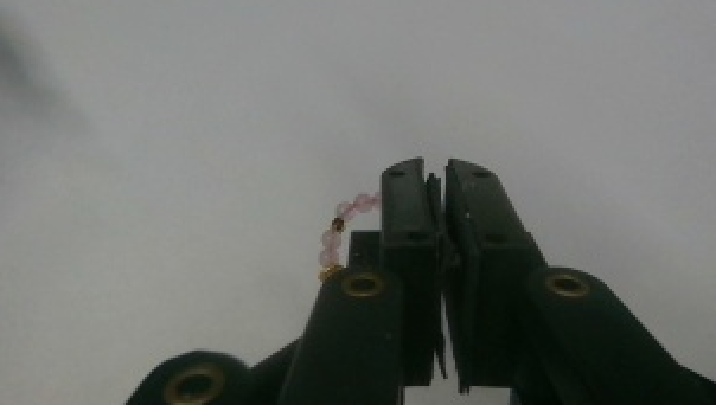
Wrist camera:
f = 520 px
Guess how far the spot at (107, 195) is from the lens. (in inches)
7.8
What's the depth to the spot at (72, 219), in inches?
7.7
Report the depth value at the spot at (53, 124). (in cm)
21.6
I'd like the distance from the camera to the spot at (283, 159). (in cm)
20.1
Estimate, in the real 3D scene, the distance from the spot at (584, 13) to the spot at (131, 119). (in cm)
20.5
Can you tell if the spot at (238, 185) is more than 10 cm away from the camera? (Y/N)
Y
